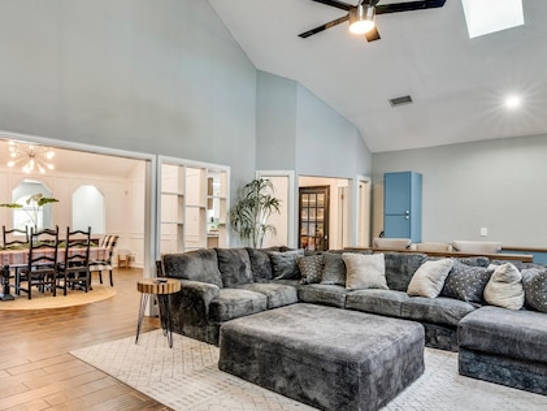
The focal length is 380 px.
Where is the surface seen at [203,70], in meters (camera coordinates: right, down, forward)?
(-1.11, -2.06, 5.87)

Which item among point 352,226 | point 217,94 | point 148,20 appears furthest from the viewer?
point 352,226

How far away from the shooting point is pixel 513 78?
5997 millimetres

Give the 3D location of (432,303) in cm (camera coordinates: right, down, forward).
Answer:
(158, 101, 411)

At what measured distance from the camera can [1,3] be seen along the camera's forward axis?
140 inches

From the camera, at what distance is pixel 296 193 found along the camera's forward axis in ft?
22.3

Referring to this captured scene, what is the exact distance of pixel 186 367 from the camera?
321 cm

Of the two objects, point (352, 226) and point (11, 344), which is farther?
point (352, 226)

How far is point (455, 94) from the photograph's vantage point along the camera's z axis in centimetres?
649

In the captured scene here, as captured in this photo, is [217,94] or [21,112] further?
[217,94]

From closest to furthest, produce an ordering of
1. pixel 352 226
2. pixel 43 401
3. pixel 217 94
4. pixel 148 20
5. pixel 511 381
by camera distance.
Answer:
1. pixel 43 401
2. pixel 511 381
3. pixel 148 20
4. pixel 217 94
5. pixel 352 226

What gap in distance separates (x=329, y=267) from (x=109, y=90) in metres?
3.59

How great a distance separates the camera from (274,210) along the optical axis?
22.0 ft

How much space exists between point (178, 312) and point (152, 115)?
267 cm

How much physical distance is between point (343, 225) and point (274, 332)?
20.9 ft

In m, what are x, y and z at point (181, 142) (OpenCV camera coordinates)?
(-1.37, -0.91, 5.46)

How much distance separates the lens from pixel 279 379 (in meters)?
2.78

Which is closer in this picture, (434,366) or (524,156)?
(434,366)

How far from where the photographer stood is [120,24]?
471cm

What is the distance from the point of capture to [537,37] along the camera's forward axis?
528 centimetres

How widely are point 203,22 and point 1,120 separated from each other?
3.47m

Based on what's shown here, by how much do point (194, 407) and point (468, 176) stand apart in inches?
263

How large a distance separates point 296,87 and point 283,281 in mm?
3467
